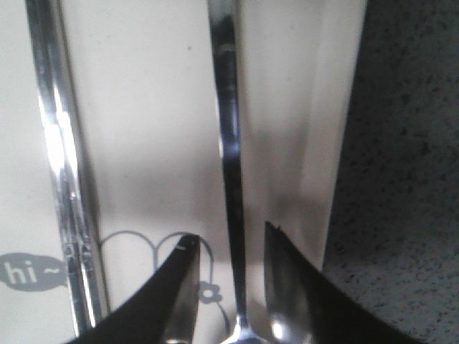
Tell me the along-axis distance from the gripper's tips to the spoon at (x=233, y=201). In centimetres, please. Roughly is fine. 2 cm.
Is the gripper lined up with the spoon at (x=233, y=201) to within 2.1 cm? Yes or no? Yes.
